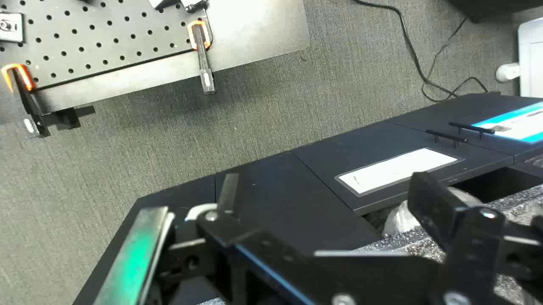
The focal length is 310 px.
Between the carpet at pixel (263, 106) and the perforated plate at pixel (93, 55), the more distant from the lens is the carpet.
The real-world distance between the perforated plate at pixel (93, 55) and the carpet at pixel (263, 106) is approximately 0.8 meters.
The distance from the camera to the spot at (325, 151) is 1.1 meters.
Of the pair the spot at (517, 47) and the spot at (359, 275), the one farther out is the spot at (517, 47).
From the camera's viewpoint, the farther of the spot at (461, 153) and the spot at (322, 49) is the spot at (322, 49).
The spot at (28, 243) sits 1.3 meters from the camera.
